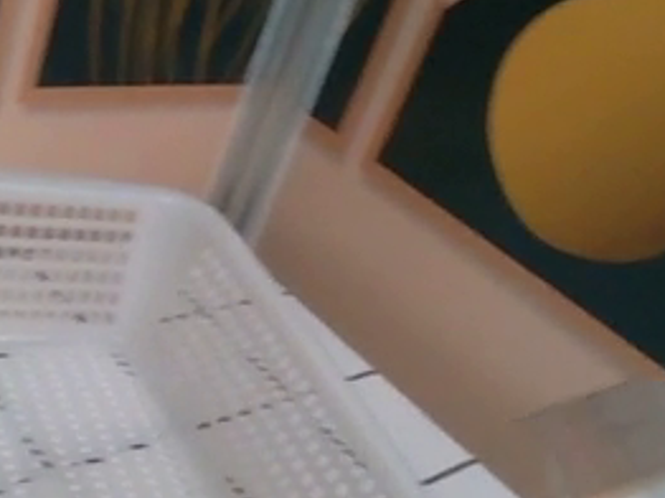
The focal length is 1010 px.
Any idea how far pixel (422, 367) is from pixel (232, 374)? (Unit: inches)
around 9.9 inches
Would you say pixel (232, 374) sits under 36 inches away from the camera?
yes
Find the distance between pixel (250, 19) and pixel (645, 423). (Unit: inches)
around 27.4 inches
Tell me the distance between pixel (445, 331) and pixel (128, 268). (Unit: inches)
around 10.6 inches
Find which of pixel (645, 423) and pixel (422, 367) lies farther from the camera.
pixel (422, 367)
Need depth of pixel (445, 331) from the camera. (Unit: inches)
around 31.2 inches
